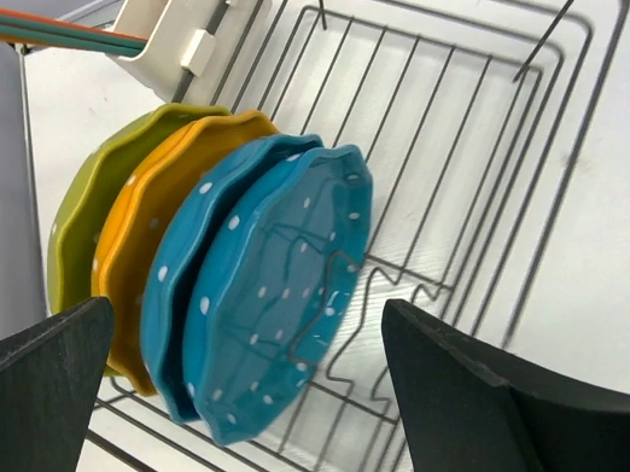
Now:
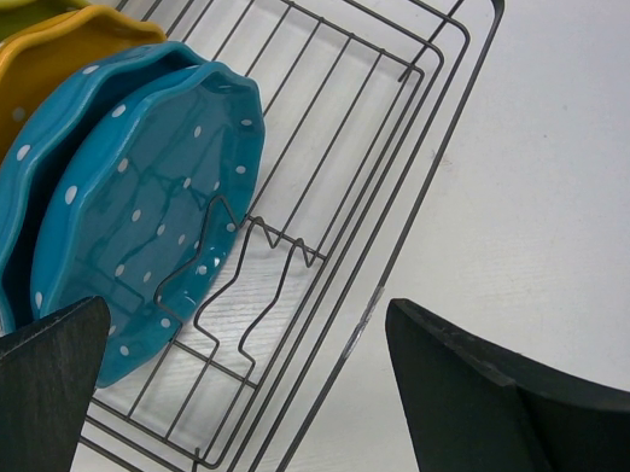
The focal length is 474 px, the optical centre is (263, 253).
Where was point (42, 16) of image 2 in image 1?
[161, 132]
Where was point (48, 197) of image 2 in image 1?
[186, 302]
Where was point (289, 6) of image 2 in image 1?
[383, 30]
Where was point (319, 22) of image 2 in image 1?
[417, 39]
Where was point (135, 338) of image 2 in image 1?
[276, 386]
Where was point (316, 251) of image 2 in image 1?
[441, 283]
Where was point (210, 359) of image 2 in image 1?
[347, 397]
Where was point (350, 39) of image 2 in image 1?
[454, 49]
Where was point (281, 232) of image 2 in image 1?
[403, 266]
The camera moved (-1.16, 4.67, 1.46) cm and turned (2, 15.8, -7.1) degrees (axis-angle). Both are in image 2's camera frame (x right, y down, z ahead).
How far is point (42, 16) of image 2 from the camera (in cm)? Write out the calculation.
Match in image 1: (161, 132)
Lens distortion: small
Corrected for the turn = (161, 132) rotated by (-2, -15.8, 7.1) degrees = (31, 117)
Shift in y = 117 - 16 = 101 px
Pixels from centre = 117 - 253 = -136 px
Depth = (focal length * move down - pixels from centre * move ahead) / shift = (474 * 4.67 - (-136) * 1.46) / 101 = (2213.58 - (-198.56)) / 101 = 2412.14 / 101 = 23.9 cm
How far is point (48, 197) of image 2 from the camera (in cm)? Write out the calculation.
Match in image 1: (186, 302)
Lens distortion: small
Corrected for the turn = (186, 302) rotated by (-2, -15.8, 7.1) degrees = (34, 305)
Shift in y = 305 - 197 = 108 px
Pixels from centre = 305 - 253 = 52 px
Depth = (focal length * move down - pixels from centre * move ahead) / shift = (474 * 4.67 - 52 * 1.46) / 108 = (2213.58 - 75.92) / 108 = 2137.66 / 108 = 19.8 cm
